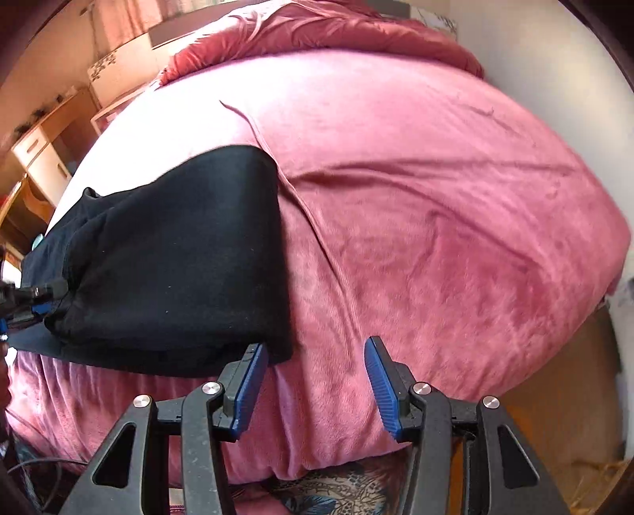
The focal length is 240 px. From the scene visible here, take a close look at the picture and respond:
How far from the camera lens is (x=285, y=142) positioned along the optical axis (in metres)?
0.230

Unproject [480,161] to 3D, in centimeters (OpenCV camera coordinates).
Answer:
(20.8, -14.4, 22.9)

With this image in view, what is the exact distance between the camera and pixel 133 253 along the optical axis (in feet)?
0.446

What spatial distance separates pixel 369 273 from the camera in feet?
0.533

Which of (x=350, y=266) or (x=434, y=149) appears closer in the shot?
(x=350, y=266)

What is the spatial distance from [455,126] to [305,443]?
0.404 m

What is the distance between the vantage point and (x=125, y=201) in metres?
0.147

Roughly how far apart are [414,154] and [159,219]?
244mm

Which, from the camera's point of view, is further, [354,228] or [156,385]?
[354,228]

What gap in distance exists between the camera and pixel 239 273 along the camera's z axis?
12.2 cm

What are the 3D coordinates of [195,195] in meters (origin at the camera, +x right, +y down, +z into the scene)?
(-0.081, -0.055, 0.147)

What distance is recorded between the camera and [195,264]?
126 millimetres

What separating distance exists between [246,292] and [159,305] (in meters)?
0.053

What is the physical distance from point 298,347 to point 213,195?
111 millimetres

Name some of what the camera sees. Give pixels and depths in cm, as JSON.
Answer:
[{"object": "pink bed", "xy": [436, 222], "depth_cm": 18.3}]

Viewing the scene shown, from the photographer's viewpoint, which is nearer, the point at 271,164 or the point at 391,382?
the point at 391,382

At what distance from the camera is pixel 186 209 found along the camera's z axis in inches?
5.70

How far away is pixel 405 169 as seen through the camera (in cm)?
21.1
